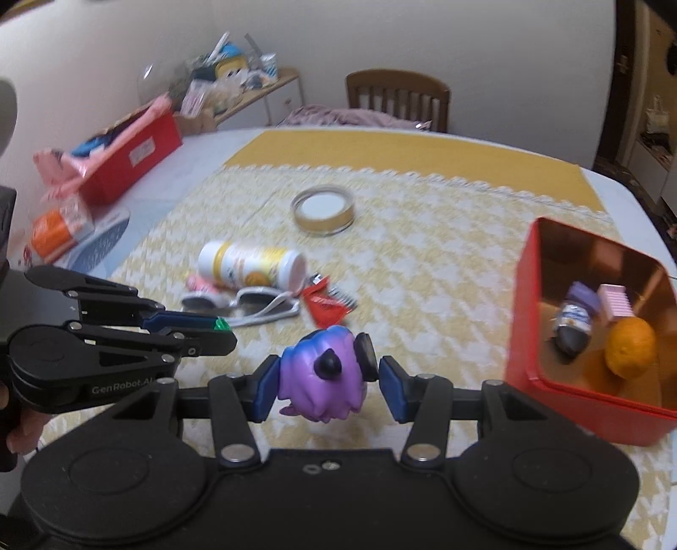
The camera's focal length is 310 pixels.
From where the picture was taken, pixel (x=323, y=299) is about 0.27 m away.
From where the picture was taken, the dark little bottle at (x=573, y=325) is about 0.21 m away.
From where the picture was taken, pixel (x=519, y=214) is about 0.35 m away.
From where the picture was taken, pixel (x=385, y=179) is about 0.43 m away.
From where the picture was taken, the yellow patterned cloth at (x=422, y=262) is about 0.32 m away.
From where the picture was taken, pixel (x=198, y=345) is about 0.18 m away.
